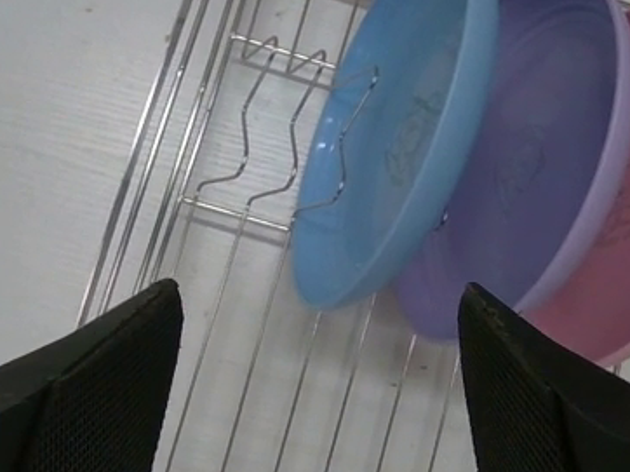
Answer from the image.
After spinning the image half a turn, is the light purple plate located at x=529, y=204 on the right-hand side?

No

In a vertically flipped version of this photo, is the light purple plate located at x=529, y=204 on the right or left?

Right

